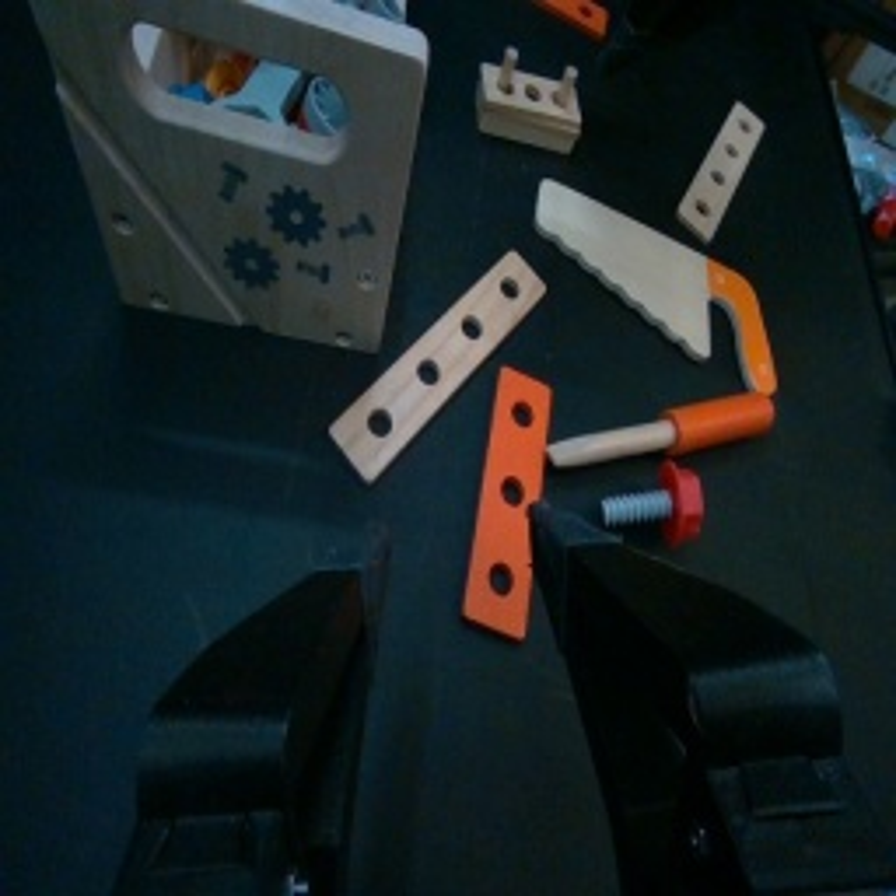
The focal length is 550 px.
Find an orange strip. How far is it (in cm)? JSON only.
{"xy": [512, 498], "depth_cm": 25.4}
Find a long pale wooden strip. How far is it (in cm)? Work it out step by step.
Pixel: (439, 365)
Edges: (347, 457), (535, 269)
Size in the image = √((535 − 347)² + (457 − 269)²) = 266 px
True size ≈ 13.5 cm
Distance from the camera = focal length × true size ÷ size in the image = 550 × 13.5 ÷ 266 = 27.9 cm
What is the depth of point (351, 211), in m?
0.207
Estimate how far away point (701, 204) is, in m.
0.365
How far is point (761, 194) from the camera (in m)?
0.387
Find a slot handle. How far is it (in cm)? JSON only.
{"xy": [243, 96], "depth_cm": 23.5}
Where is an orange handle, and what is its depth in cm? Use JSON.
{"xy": [750, 327], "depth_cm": 32.8}
